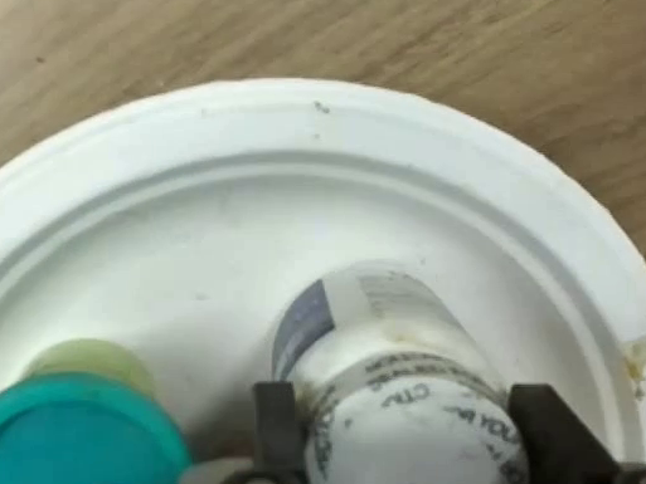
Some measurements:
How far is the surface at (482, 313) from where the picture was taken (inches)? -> 9.5 in from the camera.
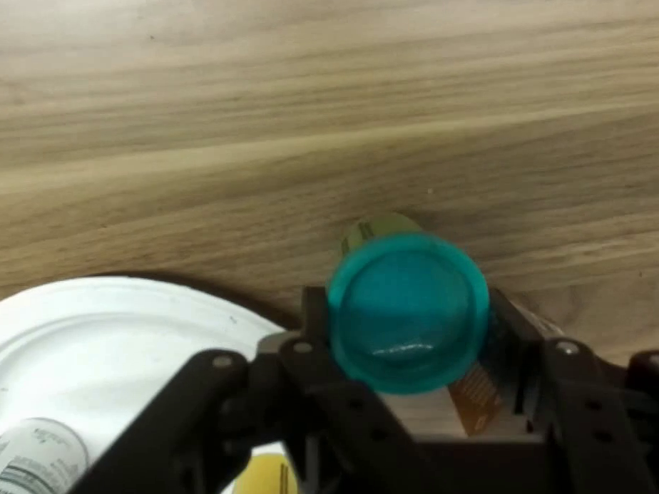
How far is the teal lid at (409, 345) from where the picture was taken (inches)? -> 6.5 in from the camera.
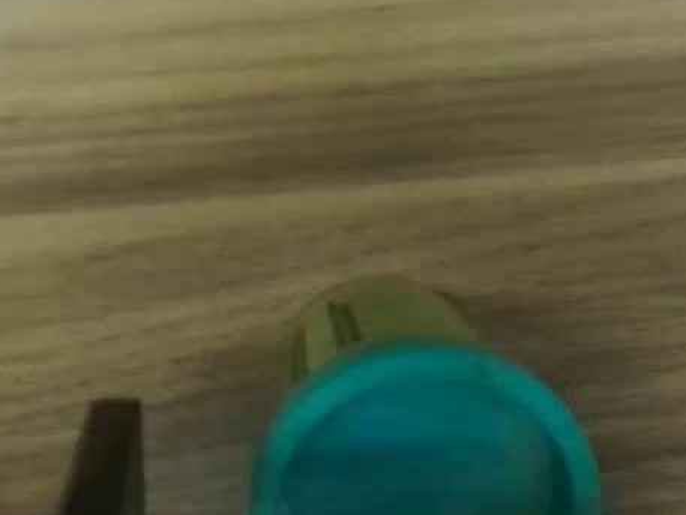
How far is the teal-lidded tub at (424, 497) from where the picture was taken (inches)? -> 6.5 in from the camera.
